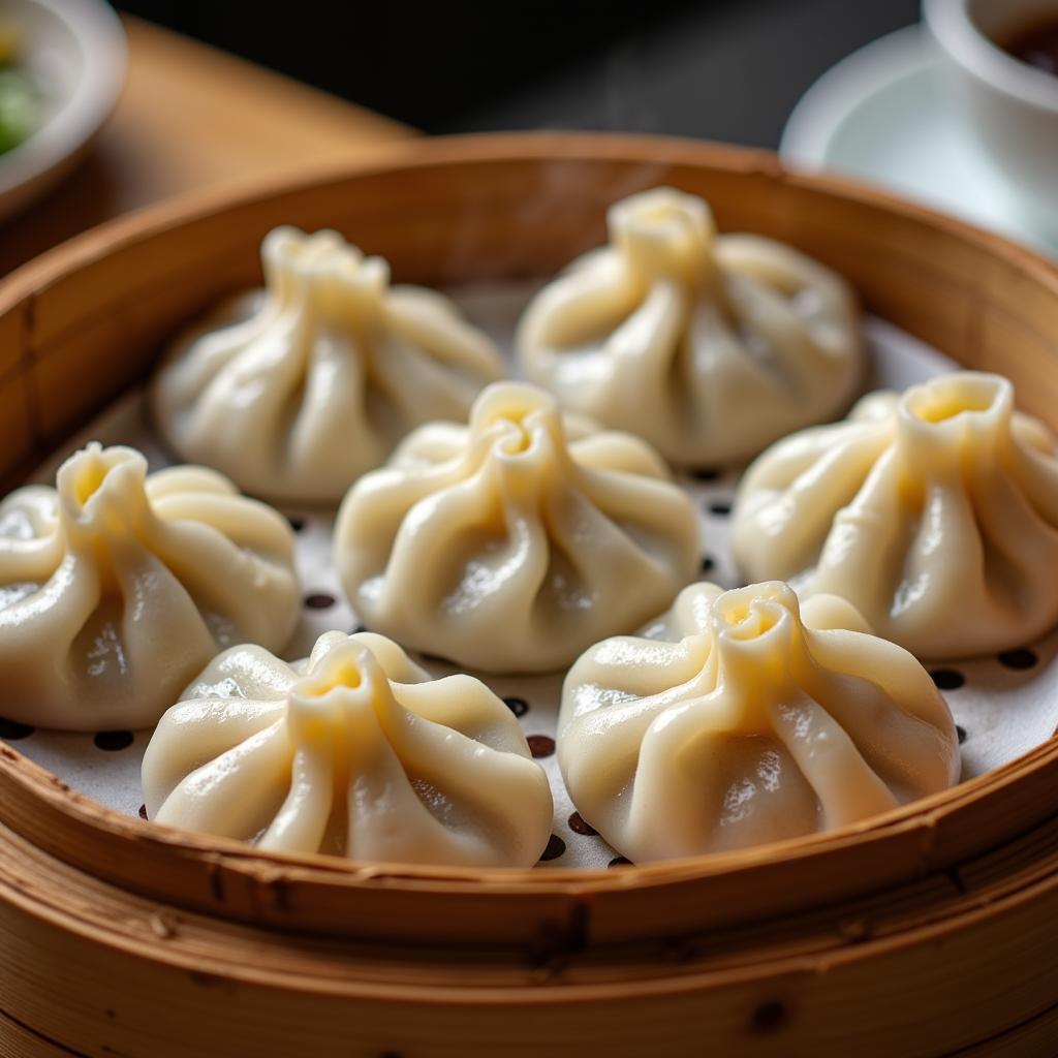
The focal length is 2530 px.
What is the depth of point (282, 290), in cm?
45.2
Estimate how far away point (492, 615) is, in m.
0.40
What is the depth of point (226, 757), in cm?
35.5
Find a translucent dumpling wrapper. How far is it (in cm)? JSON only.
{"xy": [349, 758], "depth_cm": 35.0}
